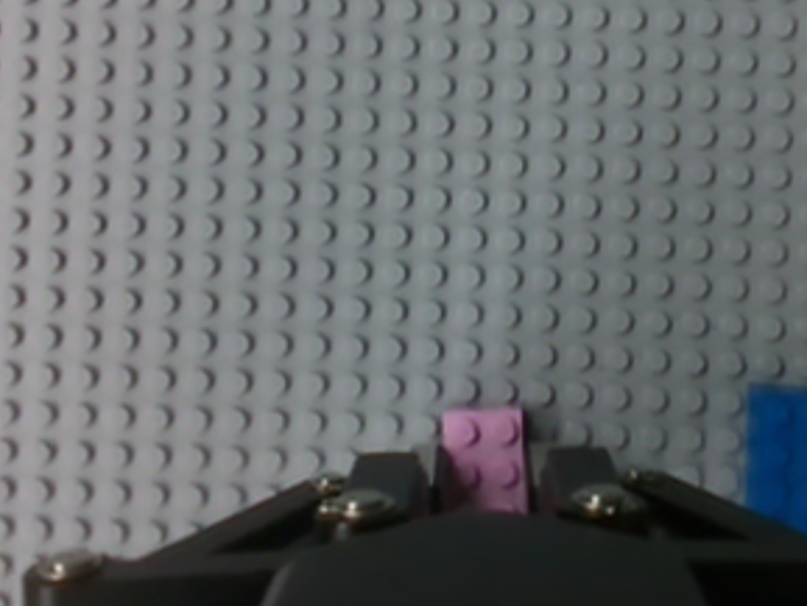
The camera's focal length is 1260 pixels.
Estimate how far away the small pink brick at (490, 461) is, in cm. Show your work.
Real span: about 1.4 cm
Edges: (452, 463), (524, 460)
Apparent span = sqrt((524 - 452)^2 + (463 - 460)^2) = 72 px
Distance from the camera = focal length * real span / apparent span = 1260 * 1.4 / 72 = 24.5 cm
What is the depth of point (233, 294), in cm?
26.1
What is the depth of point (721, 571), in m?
0.140
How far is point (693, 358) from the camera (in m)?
0.260
